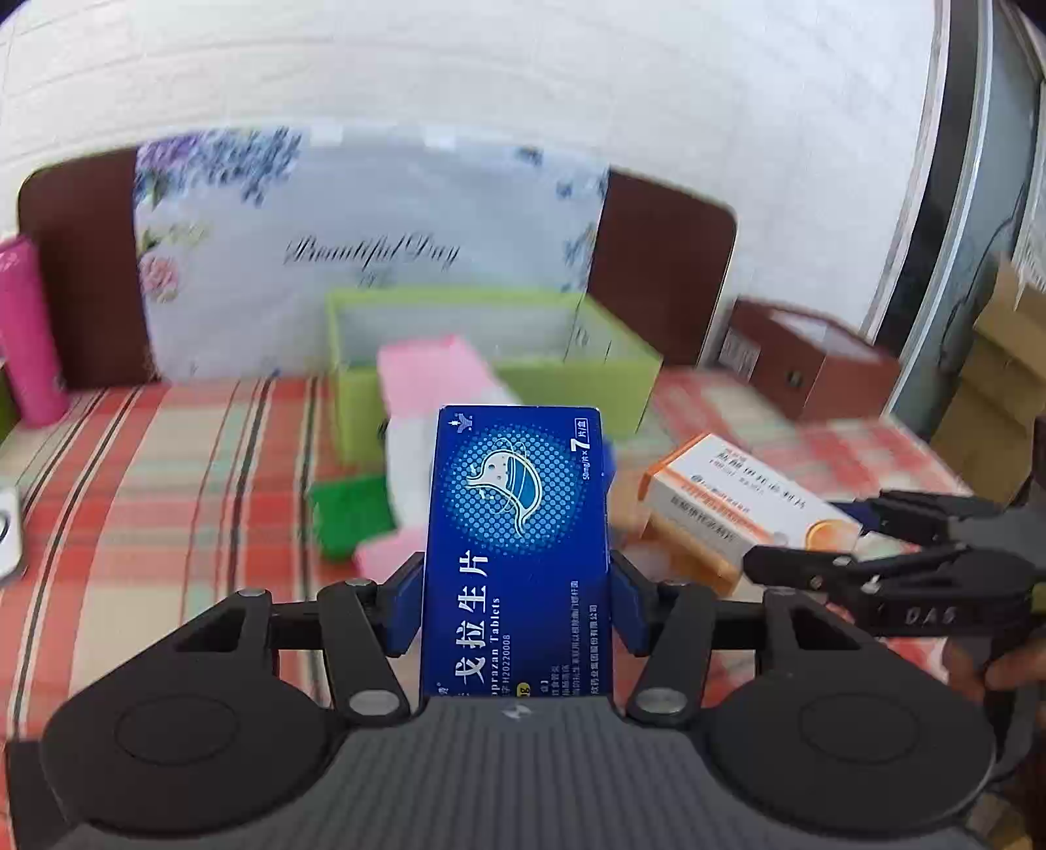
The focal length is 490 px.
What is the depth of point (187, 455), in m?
0.336
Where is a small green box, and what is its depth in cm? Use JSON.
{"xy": [557, 325], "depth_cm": 53.7}
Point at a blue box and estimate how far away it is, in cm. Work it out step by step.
Pixel: (517, 586)
Opposite edges: (426, 550), (607, 551)
Size in the image = sqrt((607 - 426)^2 + (551 - 550)^2) = 181 px
True size: about 4.9 cm
Distance from the camera = focal length * true size / size in the image = 490 * 4.9 / 181 = 13.3 cm
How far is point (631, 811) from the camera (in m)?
0.041
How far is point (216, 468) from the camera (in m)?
0.333
